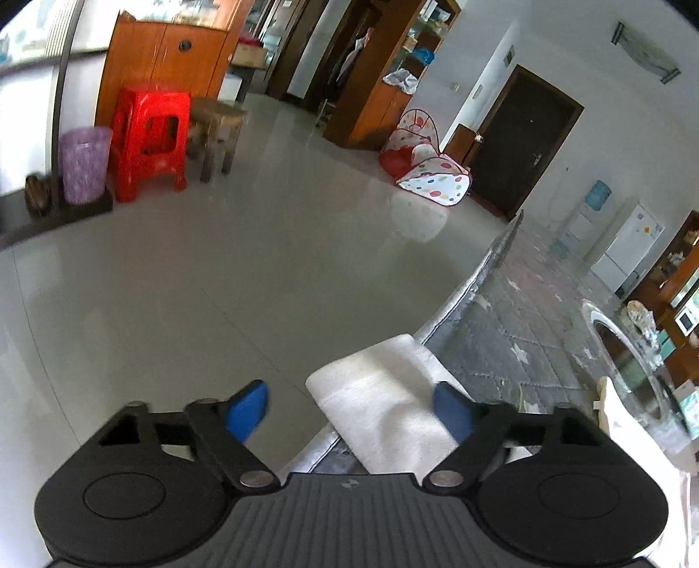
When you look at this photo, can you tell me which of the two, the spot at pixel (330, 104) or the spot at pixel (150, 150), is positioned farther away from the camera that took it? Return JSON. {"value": "spot at pixel (330, 104)"}
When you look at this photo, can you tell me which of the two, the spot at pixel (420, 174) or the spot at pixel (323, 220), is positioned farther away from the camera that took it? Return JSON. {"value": "spot at pixel (420, 174)"}
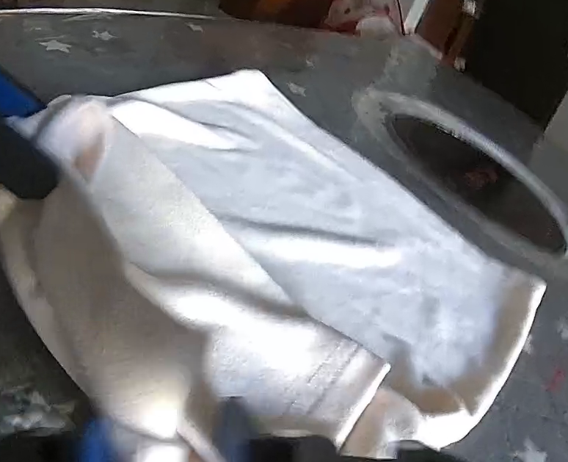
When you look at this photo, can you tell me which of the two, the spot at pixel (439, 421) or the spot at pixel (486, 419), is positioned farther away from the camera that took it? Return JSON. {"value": "spot at pixel (486, 419)"}
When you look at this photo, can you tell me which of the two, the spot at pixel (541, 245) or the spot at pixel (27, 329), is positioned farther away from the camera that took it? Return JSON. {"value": "spot at pixel (541, 245)"}
